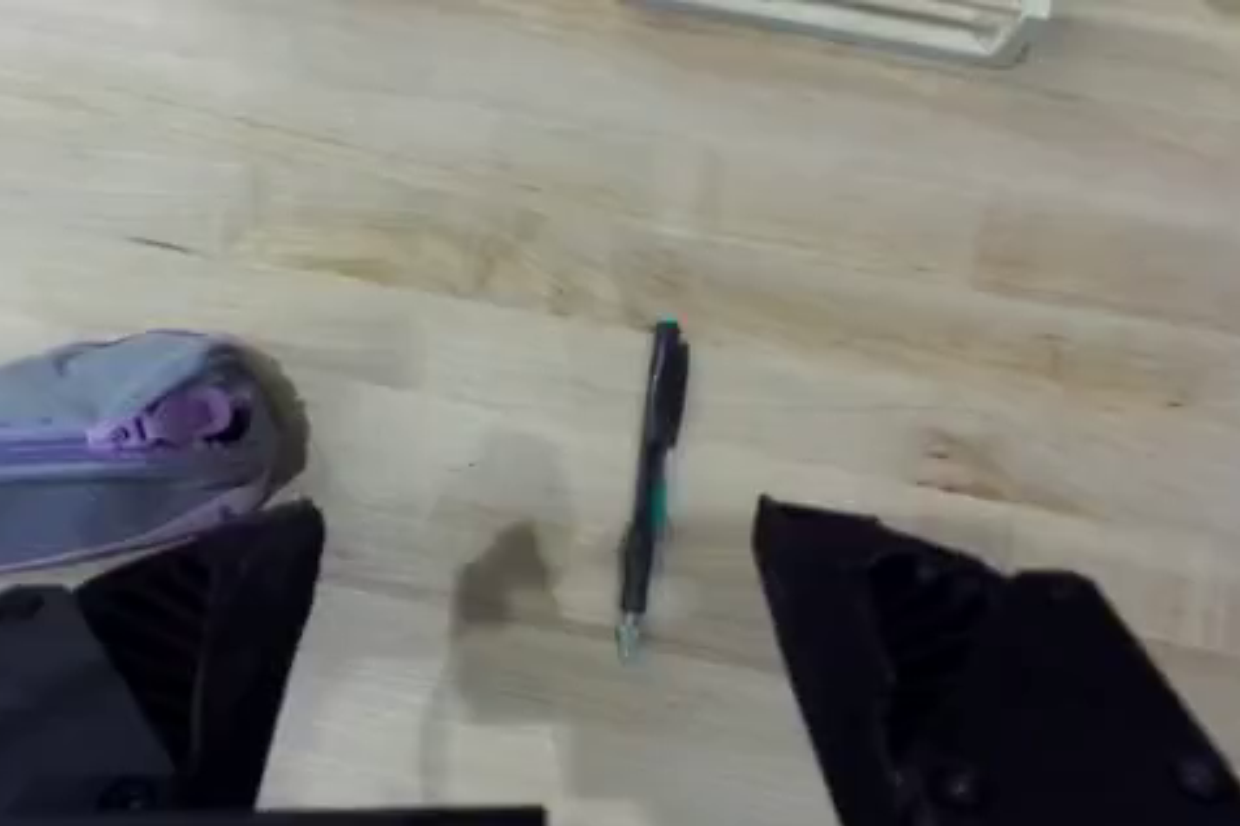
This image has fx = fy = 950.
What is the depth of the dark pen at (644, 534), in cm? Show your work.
Physical span: about 14.8 cm
Opposite edges: (626, 660), (675, 323)
Apparent span = sqrt((675 - 626)^2 + (660 - 323)^2) = 341 px
Distance from the camera = focal length * physical span / apparent span = 950 * 14.8 / 341 = 41.2 cm
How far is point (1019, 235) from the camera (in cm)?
42.7
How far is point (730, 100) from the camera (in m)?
0.439
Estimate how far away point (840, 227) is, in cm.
43.0
